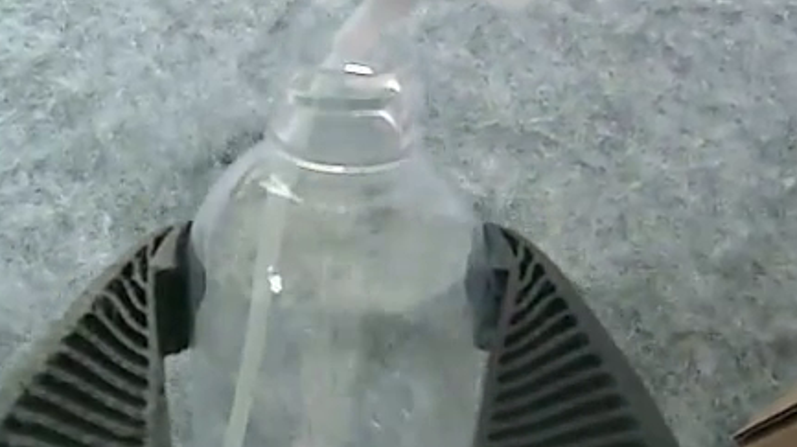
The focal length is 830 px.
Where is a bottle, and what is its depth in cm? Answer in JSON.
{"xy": [332, 287], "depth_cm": 11.7}
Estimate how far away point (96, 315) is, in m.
0.104
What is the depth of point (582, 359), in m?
0.097
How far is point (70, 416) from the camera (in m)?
0.090
